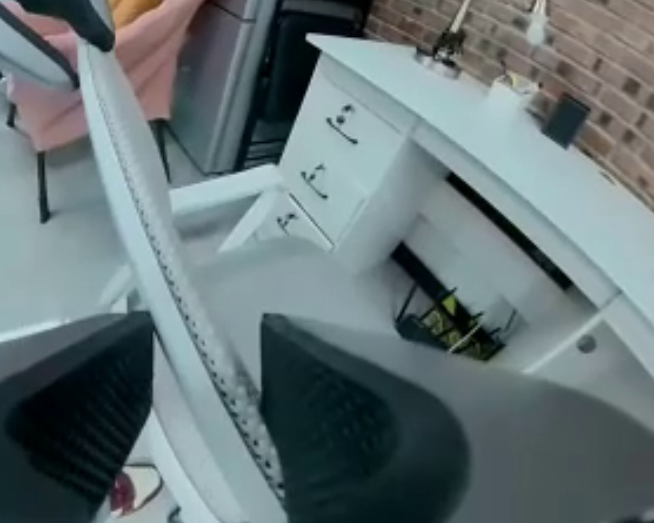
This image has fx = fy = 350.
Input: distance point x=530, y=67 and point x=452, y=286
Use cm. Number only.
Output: 78.5
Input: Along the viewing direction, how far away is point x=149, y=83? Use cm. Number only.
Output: 91.4
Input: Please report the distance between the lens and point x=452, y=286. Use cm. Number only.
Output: 140.3
